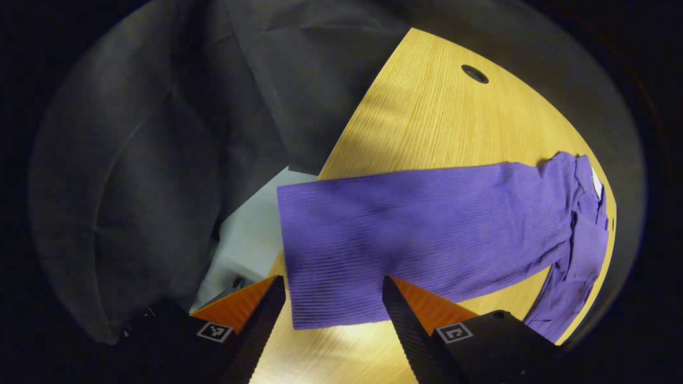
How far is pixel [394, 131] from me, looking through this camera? It's roughly 19.6 cm from the lens.
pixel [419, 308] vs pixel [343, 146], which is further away It would be pixel [343, 146].
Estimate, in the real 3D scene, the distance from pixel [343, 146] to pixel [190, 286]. Close to 85.2 cm.
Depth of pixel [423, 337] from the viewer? Its depth is about 6.7 cm.
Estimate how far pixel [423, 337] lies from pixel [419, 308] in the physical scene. About 2.5 cm.
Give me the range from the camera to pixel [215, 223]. It's 74.1 cm away.
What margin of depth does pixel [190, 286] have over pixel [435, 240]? By about 41.1 cm.
